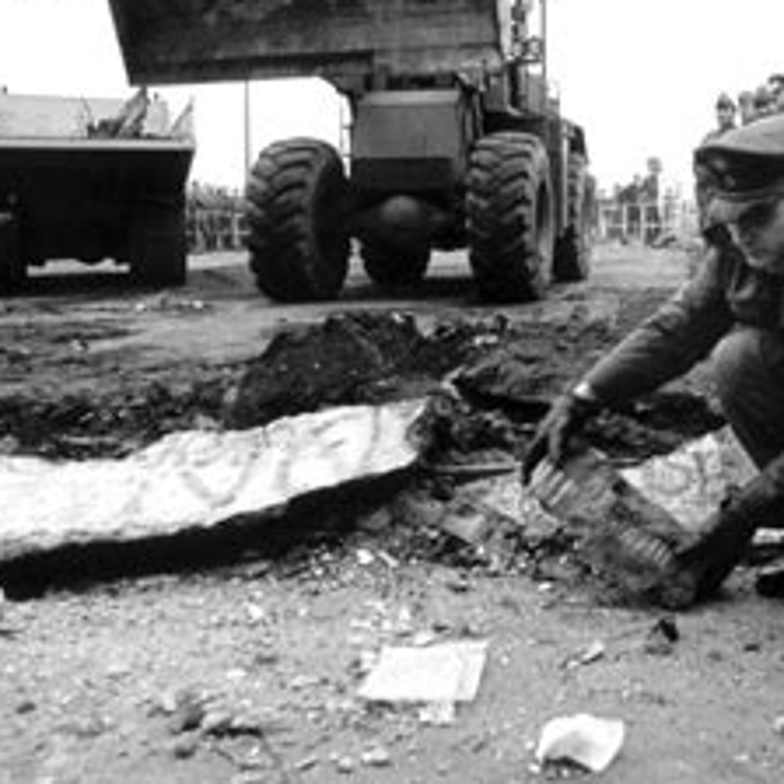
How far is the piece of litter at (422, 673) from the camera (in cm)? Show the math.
Endpoints: (363, 677), (484, 673)
Actual size ≈ 24.3 cm
Size in the image = sqrt((484 - 363)^2 + (677 - 673)^2) = 121 px
Focal length ≈ 1290 px
Distance = focal length * actual size / size in the image = 1290 * 24.3 / 121 = 259.1 cm
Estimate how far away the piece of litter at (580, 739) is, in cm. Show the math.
Endpoints: (538, 734), (622, 748)
Actual size ≈ 14.9 cm
Size in the image = sqrt((622 - 538)^2 + (748 - 734)^2) = 85 px
Distance = focal length * actual size / size in the image = 1290 * 14.9 / 85 = 226.1 cm
